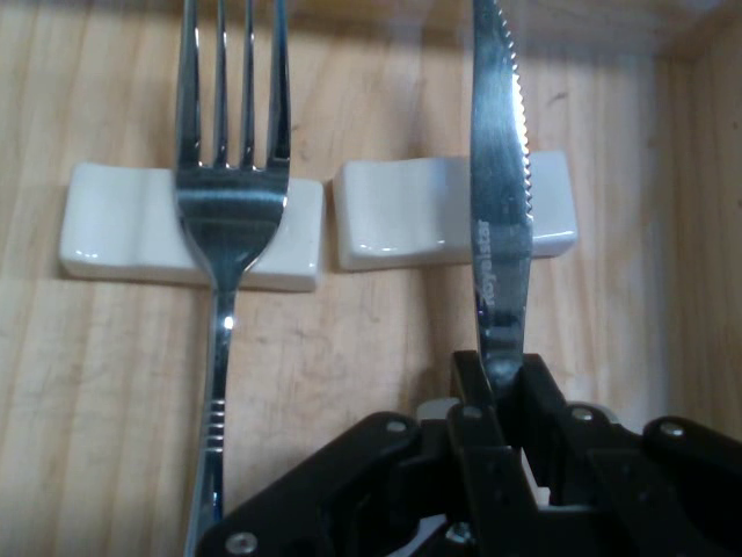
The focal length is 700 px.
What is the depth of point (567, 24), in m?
0.24
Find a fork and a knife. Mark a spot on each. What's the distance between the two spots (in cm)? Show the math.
Fork: at (230, 208), depth ≈ 20.2 cm
Knife: at (501, 186), depth ≈ 17.6 cm
Gap across the image ≈ 7.3 cm
Depth gap = 20.2 − 17.6 = 2.6 cm
Total distance = √(gap across the image² + depth gap²) = √(7.3² + 2.6²) = 7.7 cm
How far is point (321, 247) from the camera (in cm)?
21.6
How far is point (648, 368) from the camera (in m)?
0.23
